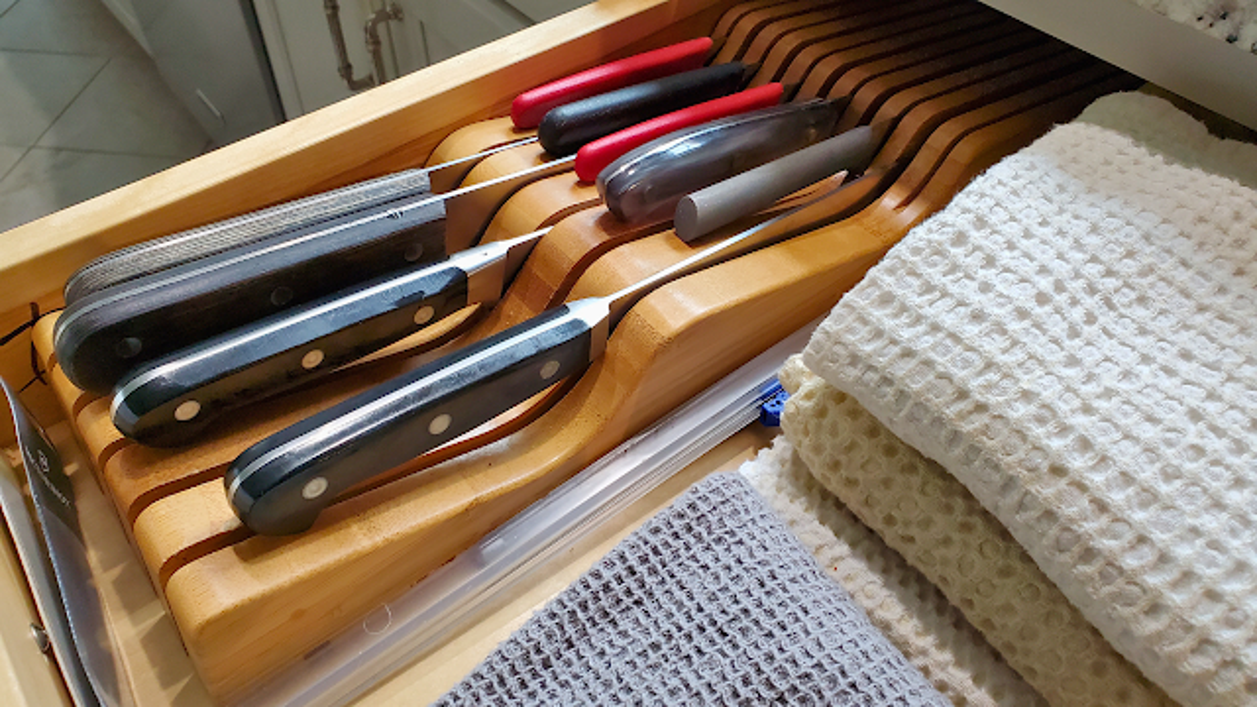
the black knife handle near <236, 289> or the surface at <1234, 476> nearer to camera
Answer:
The surface at <1234, 476>, it seems.
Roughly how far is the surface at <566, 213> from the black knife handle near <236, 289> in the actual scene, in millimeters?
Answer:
It comes to 103 mm.
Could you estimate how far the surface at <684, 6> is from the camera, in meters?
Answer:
Approximately 0.414 m.
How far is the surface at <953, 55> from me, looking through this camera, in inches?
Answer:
Around 15.6 in.
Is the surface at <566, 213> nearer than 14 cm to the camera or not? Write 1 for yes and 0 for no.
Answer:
0
